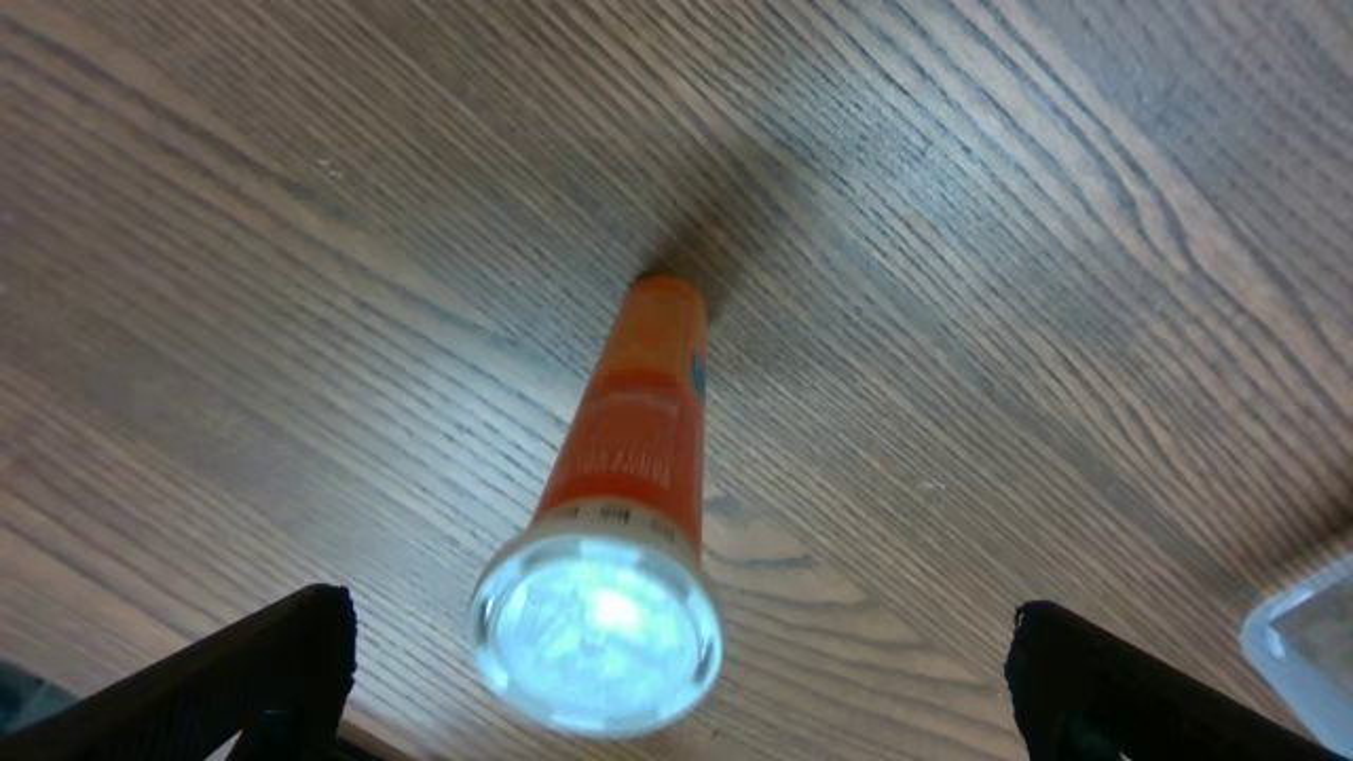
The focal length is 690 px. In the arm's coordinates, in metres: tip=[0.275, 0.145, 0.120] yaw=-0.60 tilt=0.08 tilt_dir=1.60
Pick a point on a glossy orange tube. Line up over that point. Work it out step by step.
Glossy orange tube: pixel (631, 455)
Going straight down, the gripper lands at: (672, 625)
Error right in the picture ≈ -0.008 m
Error up in the picture ≈ 0.015 m
Picture right, in the arm's axes = (cos(yaw), sin(yaw)) = (cos(-0.60), sin(-0.60)) = (0.825, -0.565)
Picture up, in the arm's axes = (-sin(yaw), cos(yaw)) = (0.565, 0.825)
Move = error right * picture right + error up * picture up = -0.008 * (0.825, -0.565) + 0.015 * (0.565, 0.825) = (0.002, 0.017) m
New position = tip + move = (0.275, 0.145) + (0.002, 0.017) = (0.277, 0.162) m
Length of the move = sqrt(0.002^2 + 0.017^2) = 0.017 m
Lined up already (within 0.02 m)? 0.017 < 0.02, so yes
